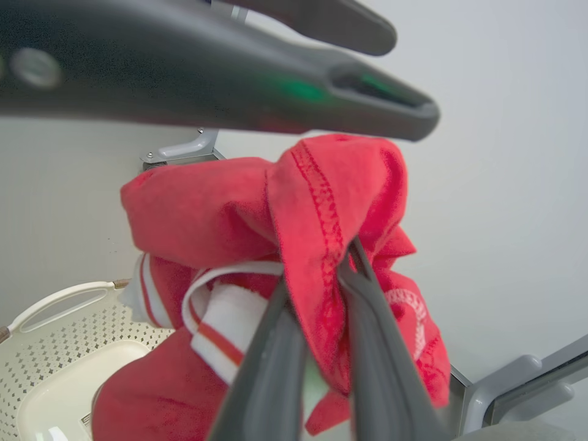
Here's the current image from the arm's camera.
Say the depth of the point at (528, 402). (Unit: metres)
about 0.57 metres
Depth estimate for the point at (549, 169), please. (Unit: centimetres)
about 44 centimetres
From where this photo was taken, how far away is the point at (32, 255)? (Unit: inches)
about 23 inches
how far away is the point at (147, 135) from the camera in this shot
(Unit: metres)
about 0.97 metres
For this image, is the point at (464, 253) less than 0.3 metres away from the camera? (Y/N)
N
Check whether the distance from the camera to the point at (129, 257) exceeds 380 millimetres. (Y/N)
Y
